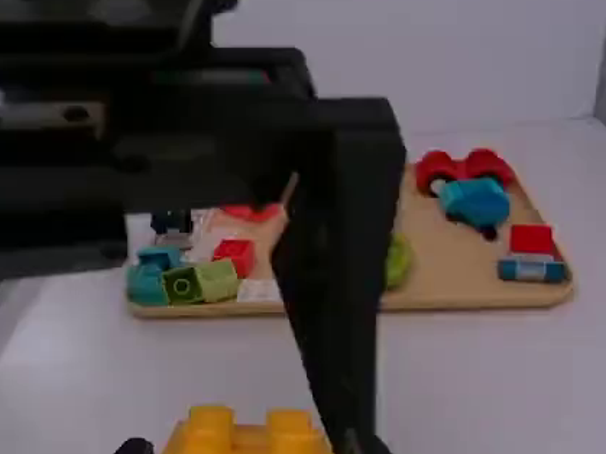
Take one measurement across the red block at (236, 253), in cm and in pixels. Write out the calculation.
True size ≈ 4.0 cm
Edge pixels: (220, 242), (253, 265)
Size in the image = sqrt((253 - 220)^2 + (265 - 242)^2) = 40 px
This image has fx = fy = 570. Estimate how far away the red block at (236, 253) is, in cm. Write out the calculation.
Depth = focal length * true size / size in the image = 570 * 4.0 / 40 = 57.0 cm
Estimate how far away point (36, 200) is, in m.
0.15
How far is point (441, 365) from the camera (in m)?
0.40
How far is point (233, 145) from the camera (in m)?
0.14
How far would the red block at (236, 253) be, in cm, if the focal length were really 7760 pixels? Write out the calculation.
Depth = focal length * true size / size in the image = 7760 * 4.0 / 40 = 776.0 cm
